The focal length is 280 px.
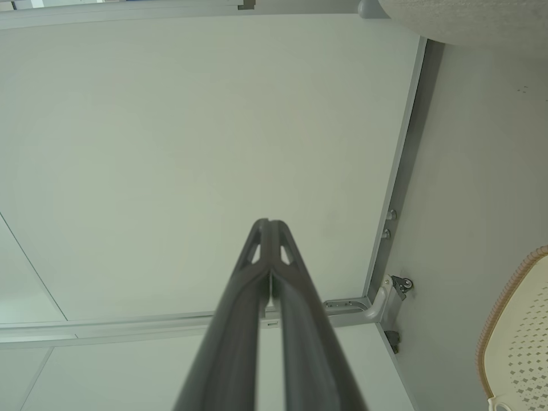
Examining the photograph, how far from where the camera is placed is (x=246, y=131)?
0.743 meters

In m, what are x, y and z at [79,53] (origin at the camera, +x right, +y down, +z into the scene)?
(-0.449, -0.350, 0.608)

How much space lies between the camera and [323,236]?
0.957m

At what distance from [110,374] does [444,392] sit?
1.023 meters

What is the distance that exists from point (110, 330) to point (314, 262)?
80.7cm

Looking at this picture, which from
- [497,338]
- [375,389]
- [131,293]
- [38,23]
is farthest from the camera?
[131,293]

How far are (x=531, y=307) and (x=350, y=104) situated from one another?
0.553 m

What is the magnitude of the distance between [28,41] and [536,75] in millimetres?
1027

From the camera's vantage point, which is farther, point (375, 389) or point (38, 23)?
point (375, 389)

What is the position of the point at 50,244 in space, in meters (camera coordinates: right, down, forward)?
(-0.727, 0.126, 0.862)

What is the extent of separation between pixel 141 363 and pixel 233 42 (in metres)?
1.012

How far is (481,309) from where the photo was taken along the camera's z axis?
2.144 feet

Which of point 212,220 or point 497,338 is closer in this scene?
point 497,338

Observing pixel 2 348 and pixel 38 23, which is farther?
pixel 2 348

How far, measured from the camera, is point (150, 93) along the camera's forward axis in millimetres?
669

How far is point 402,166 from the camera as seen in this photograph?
92.0 centimetres

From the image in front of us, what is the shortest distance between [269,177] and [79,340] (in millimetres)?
919

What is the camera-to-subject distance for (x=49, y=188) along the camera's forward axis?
76.5 cm

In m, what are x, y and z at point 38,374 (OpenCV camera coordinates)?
(-0.782, 0.562, 0.859)

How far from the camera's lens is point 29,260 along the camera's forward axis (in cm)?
88.7

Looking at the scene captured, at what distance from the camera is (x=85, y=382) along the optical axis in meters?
0.847

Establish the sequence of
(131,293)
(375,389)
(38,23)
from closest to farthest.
(38,23), (375,389), (131,293)

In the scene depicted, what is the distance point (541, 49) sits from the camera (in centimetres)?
19.8
